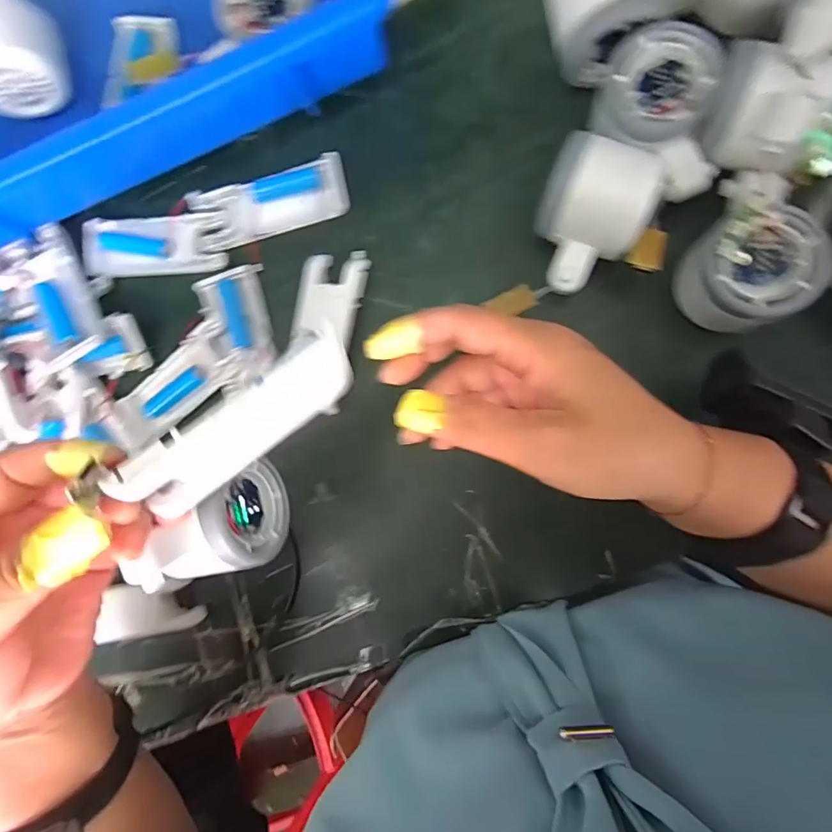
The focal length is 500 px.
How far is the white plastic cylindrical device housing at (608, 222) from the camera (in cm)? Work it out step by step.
Opposite edges: (615, 140), (563, 295)
True size ≈ 9.6 cm
Apparent size = √((615 - 563)² + (295 - 140)²) = 163 px
Depth = focal length · true size / apparent size = 500 · 9.6 / 163 = 29.4 cm
